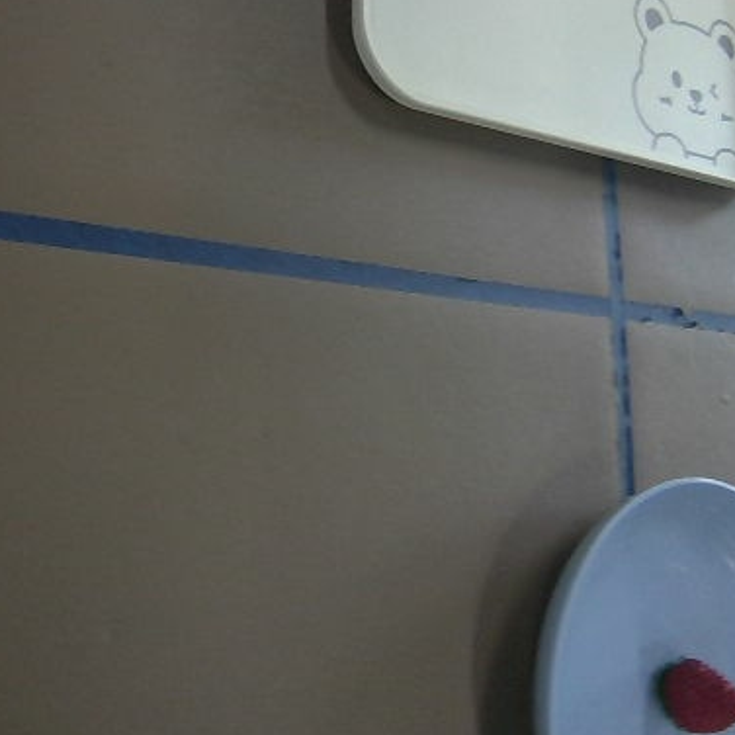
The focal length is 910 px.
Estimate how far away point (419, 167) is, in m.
0.400
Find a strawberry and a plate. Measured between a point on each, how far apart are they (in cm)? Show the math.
Strawberry: at (702, 704), depth ≈ 41.0 cm
Plate: at (694, 573), depth ≈ 44.4 cm
Difference in the image plane ≈ 5.0 cm
Depth difference = 44.4 - 41.0 = 3.4 cm
Distance = √(difference in the image plane² + depth difference²) = √(5.0² + 3.4²) = 6.0 cm
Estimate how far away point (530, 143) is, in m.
0.437
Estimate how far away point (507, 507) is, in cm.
39.9
